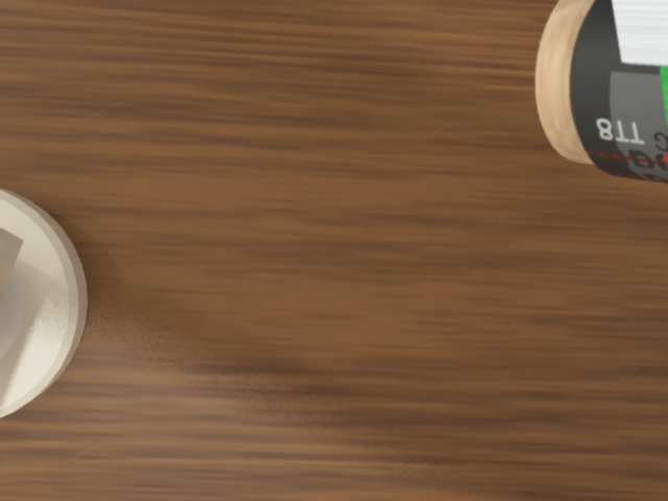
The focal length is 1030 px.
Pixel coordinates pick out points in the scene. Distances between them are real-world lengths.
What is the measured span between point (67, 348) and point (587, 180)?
0.299 m

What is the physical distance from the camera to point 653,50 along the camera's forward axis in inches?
11.66

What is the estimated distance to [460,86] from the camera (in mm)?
576

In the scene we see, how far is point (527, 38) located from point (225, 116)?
17.5 cm

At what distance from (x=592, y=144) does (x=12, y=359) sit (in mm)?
318

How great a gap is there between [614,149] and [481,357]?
0.785 feet

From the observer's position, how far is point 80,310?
0.541 metres

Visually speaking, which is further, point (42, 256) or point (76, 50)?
point (76, 50)

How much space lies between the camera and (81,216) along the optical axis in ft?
1.849

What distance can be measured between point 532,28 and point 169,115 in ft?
0.684

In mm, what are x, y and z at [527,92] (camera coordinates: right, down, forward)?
(109, -89, 579)

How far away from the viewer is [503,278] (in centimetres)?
57.9

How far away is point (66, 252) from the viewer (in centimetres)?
53.3

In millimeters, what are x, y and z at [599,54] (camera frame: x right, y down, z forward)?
(90, -66, 349)

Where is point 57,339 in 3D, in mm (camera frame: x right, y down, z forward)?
(-142, 46, 529)

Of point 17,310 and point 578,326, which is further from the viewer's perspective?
point 578,326

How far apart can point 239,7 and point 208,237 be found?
128 millimetres

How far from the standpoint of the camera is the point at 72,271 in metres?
0.533

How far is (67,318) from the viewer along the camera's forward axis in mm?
529

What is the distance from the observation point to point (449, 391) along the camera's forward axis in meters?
0.578
